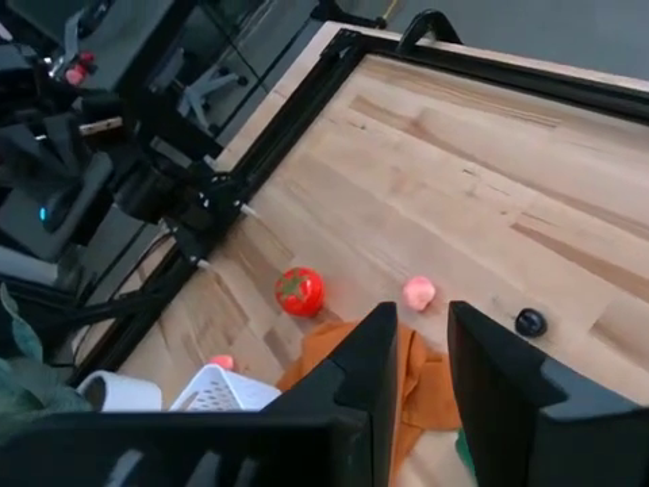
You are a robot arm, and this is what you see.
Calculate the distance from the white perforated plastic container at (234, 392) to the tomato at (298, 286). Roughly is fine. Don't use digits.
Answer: five inches
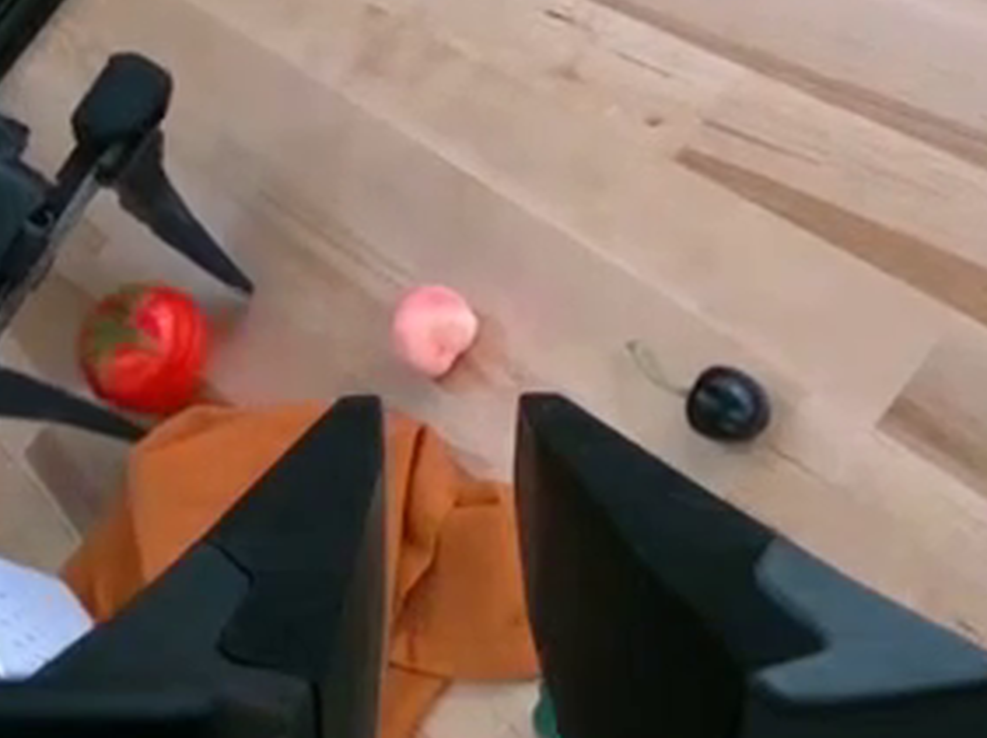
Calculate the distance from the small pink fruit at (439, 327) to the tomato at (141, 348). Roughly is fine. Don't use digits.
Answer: five inches
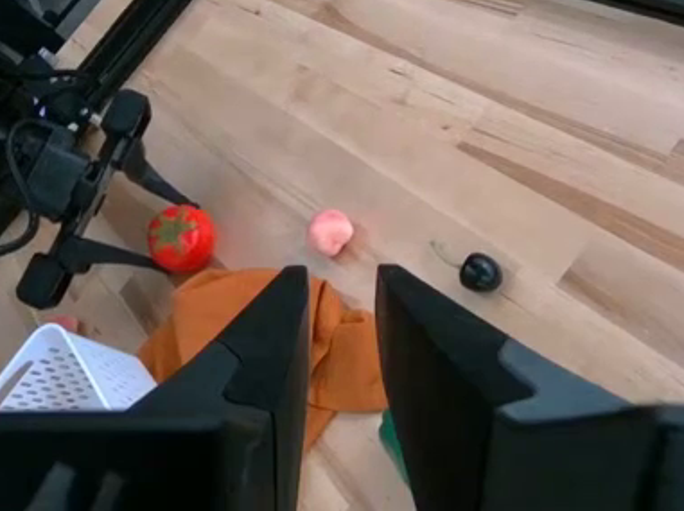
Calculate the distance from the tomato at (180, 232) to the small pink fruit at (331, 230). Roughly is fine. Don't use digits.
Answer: five inches
